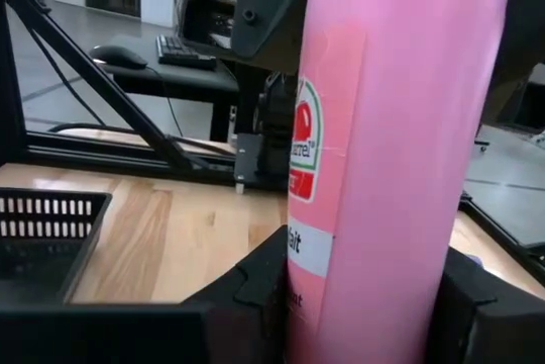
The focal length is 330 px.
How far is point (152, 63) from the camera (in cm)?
87.1
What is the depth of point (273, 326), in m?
0.069
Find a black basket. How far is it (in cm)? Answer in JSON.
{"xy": [44, 221], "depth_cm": 31.9}
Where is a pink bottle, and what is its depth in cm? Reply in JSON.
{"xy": [399, 55], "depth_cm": 5.9}
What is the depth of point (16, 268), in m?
0.292
